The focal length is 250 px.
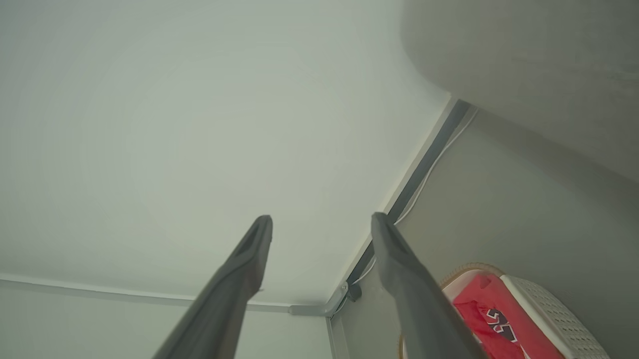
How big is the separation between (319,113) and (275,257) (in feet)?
1.71

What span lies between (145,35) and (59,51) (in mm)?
171

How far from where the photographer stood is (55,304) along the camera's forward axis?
73.8cm

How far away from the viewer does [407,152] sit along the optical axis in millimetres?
717

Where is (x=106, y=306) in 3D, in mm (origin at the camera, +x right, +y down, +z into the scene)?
(-702, 361, 791)

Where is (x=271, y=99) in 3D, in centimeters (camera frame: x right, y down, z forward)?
(-10.9, -23.0, 57.4)

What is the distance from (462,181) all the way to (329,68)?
0.43 m

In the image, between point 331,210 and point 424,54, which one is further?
point 331,210

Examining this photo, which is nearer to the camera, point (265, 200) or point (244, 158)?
point (244, 158)

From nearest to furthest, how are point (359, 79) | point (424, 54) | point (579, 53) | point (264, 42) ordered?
1. point (579, 53)
2. point (424, 54)
3. point (264, 42)
4. point (359, 79)

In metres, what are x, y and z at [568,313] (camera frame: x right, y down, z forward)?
(0.373, 0.171, 0.344)

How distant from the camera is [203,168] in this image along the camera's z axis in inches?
25.40

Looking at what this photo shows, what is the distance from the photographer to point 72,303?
29.90 inches

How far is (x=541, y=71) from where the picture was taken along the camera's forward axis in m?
0.17

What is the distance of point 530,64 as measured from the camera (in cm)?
18.1

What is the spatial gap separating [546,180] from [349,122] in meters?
0.43

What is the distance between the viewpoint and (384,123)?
65.3cm

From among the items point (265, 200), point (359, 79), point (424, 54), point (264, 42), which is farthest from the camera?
point (265, 200)

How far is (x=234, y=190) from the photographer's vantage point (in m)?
0.70

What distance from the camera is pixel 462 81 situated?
0.931ft

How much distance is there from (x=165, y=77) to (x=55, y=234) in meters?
0.58

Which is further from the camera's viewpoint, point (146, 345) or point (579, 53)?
point (146, 345)

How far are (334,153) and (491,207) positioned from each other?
0.40 meters
